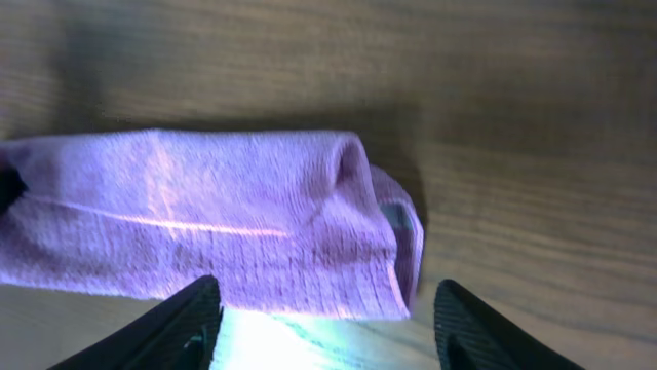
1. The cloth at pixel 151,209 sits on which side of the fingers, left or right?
Left.
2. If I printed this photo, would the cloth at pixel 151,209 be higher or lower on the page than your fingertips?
Higher.
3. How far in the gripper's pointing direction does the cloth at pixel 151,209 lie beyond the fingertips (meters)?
0.107 meters.
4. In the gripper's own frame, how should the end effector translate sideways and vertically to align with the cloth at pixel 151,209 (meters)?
Left: 0.108 meters, down: 0.028 meters.
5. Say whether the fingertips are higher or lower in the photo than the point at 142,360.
Higher.
